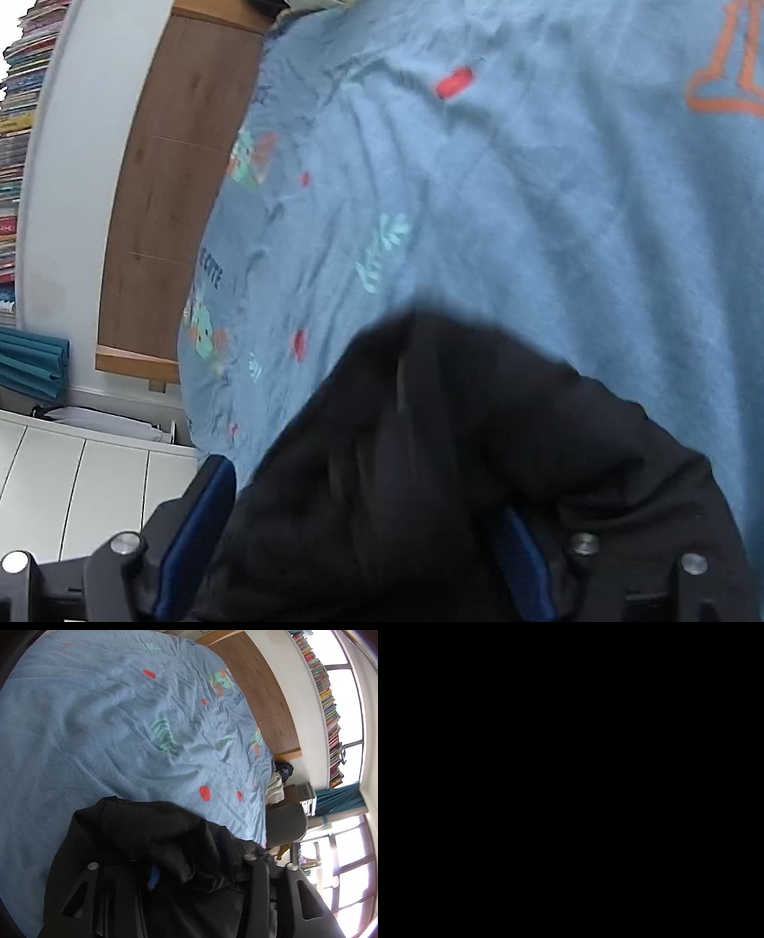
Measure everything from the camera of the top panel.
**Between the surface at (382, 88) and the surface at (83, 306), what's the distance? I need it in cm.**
About 160.6 cm, straight-line.

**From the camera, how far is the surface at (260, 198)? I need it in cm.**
It's about 95.0 cm away.

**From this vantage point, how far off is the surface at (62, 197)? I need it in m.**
Maybe 1.198 m.

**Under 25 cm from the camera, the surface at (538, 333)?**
yes

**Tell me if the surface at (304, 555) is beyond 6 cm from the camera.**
yes

